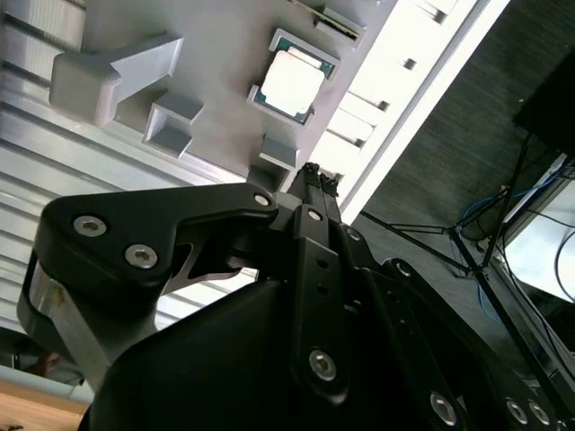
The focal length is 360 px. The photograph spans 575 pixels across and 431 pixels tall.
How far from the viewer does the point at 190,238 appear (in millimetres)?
94

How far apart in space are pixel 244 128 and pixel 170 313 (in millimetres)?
279

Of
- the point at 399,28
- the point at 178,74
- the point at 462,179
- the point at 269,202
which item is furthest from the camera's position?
the point at 462,179

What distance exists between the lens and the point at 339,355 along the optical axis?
0.223 feet

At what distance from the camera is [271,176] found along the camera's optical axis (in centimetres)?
34.6

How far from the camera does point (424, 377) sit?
70 millimetres

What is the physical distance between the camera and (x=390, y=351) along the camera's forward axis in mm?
76

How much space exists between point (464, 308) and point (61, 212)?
5.877 ft

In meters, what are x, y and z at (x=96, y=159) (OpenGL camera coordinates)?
(-0.190, 0.055, -0.356)

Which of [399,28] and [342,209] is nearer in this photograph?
[399,28]

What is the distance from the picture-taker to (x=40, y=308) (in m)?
0.08

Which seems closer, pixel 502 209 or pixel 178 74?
pixel 178 74

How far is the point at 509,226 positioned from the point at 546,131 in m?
0.34

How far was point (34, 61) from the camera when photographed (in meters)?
0.31

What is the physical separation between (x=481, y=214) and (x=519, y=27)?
569mm

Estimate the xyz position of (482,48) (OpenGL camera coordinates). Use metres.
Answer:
(0.582, 0.490, -1.042)

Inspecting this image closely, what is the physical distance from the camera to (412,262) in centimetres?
147.5

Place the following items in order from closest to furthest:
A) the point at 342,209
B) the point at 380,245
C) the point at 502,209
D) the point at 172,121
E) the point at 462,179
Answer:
the point at 172,121
the point at 342,209
the point at 502,209
the point at 462,179
the point at 380,245

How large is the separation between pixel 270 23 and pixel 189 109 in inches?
3.78

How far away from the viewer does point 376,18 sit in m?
0.28

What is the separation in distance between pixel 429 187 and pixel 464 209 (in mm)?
175

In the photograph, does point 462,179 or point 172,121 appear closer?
point 172,121

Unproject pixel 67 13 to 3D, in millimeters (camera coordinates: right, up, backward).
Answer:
(-178, 164, -288)
